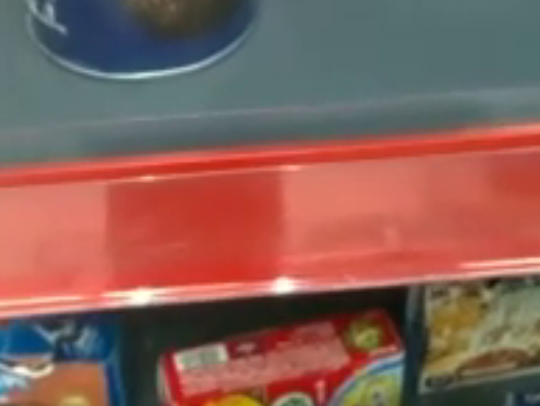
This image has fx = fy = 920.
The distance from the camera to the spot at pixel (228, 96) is 23.1 cm.
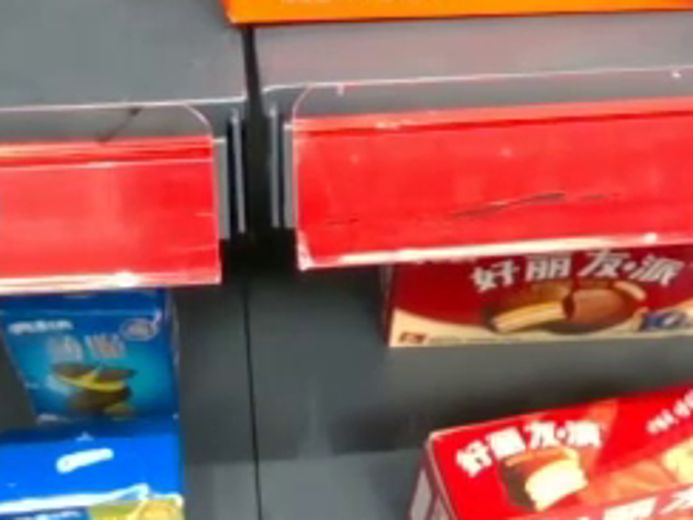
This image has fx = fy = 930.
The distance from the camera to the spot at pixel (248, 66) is 24.4 cm.
